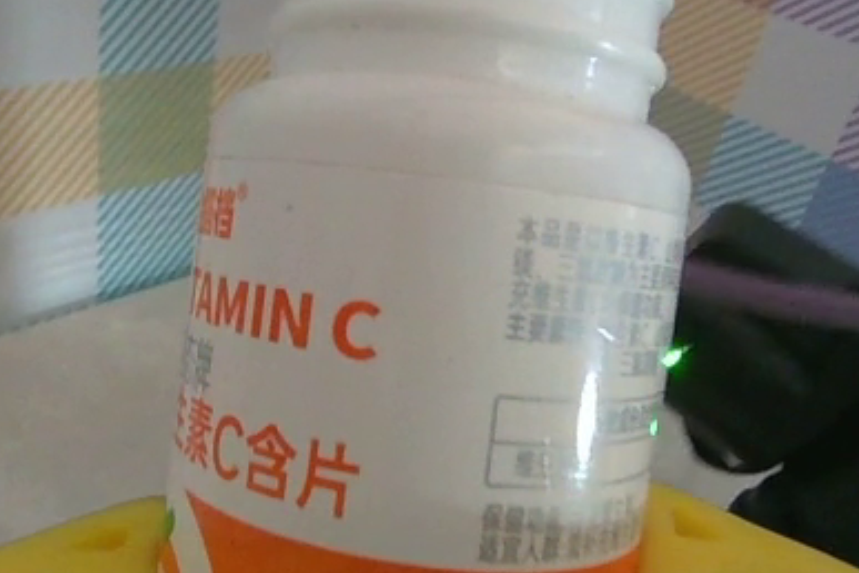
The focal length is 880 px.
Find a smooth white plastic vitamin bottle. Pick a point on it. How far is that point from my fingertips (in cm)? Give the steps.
Where the fingertips would meet: pixel (385, 546), depth ≈ 9.3 cm
Smooth white plastic vitamin bottle: pixel (442, 223), depth ≈ 6.4 cm
Forward = object depth − fingertip depth = 6.4 − 9.3 = -2.9 cm
Right of the fingertips ≈ 0.4 cm
Down from the fingertips ≈ -3.5 cm
Total distance = √(forward² + right² + down²) = √((-2.9)² + 0.4² + (-3.5)²) = 4.6 cm
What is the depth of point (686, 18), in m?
0.735
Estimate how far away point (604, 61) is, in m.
0.071
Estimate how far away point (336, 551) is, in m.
0.065
